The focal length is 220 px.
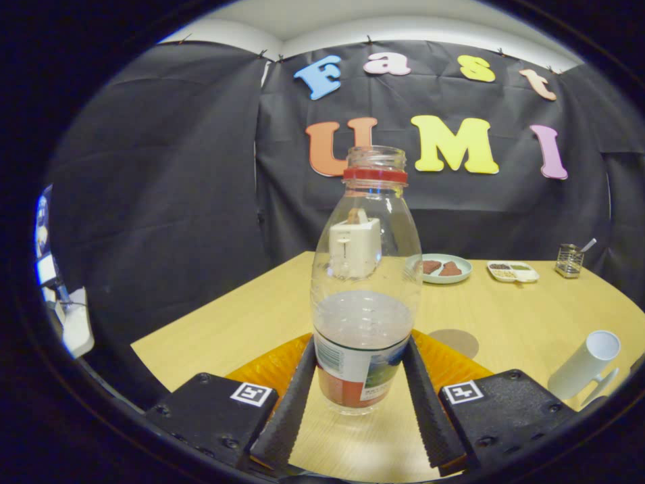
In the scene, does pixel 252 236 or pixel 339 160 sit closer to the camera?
pixel 339 160

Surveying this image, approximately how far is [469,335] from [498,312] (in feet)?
0.348

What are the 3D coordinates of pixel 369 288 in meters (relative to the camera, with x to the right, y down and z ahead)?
(0.020, 0.023, 0.091)

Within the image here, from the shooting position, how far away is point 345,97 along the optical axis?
85.2cm

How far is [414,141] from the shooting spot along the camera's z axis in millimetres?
754

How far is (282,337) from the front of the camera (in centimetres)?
34.1

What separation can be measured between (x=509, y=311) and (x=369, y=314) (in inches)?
16.04

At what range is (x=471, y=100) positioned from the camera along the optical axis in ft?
2.050

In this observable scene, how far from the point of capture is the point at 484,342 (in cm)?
23.8

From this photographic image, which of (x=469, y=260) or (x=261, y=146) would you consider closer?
(x=469, y=260)

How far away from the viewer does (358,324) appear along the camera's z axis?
93mm

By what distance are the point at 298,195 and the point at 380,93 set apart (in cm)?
68.2

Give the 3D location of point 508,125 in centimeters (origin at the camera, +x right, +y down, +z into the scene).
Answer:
(77.9, -62.1, 57.0)

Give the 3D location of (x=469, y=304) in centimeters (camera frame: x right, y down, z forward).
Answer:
(29.0, 14.4, 35.5)

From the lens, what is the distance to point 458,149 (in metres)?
0.690

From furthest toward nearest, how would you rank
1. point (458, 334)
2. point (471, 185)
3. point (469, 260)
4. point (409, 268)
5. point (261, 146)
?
point (261, 146) > point (471, 185) > point (469, 260) > point (458, 334) > point (409, 268)

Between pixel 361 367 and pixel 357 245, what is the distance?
7.4cm

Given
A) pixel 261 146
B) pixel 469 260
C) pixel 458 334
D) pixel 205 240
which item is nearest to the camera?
pixel 458 334

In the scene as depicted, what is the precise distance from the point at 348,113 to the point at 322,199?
1.597 ft

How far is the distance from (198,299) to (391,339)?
957 millimetres

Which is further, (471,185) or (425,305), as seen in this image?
(471,185)

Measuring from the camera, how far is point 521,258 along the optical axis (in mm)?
628

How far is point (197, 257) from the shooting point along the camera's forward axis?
830mm
